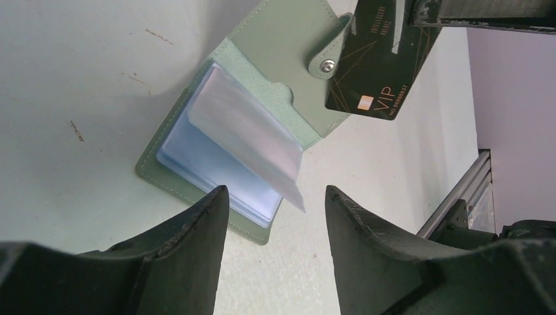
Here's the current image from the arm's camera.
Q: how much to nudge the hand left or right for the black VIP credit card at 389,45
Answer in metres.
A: 0.070 m to the right.
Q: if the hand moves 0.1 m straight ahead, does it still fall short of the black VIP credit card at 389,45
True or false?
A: False.
